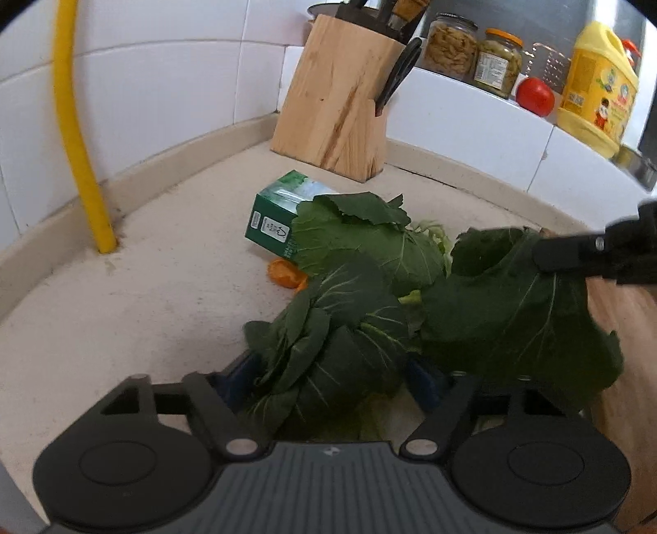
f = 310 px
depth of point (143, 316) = 17.6 cm
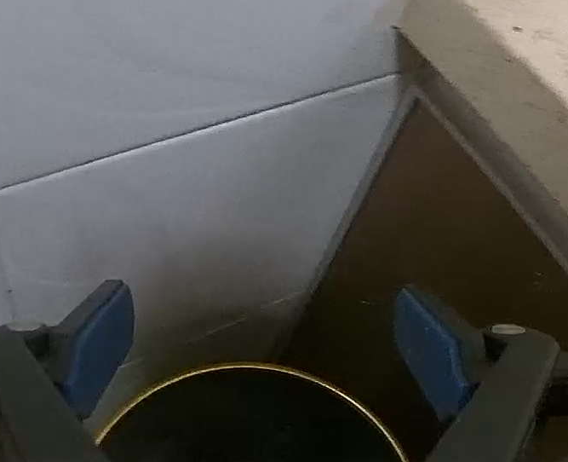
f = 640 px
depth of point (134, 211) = 30.0 cm
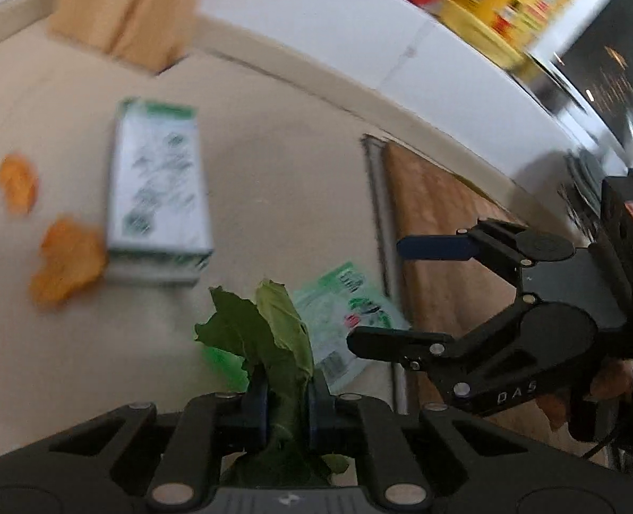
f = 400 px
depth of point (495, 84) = 46.6 cm
